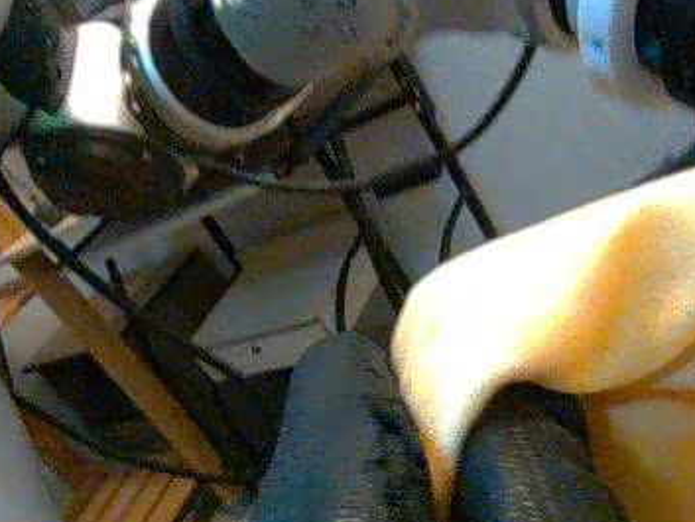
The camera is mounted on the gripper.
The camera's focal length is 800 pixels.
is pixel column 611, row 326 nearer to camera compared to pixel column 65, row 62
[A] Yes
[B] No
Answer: A
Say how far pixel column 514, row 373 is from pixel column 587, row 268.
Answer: 1.2 centimeters.
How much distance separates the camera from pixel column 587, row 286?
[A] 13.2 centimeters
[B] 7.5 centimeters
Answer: B
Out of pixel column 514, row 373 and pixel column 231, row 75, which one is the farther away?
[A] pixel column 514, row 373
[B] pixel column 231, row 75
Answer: B
